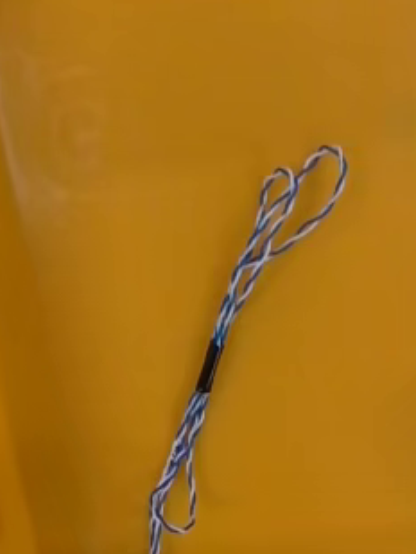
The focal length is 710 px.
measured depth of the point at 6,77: 24.8cm
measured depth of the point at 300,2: 24.0cm
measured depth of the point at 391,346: 25.7cm
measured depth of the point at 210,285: 25.7cm
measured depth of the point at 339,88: 24.3cm
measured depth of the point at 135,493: 27.2cm
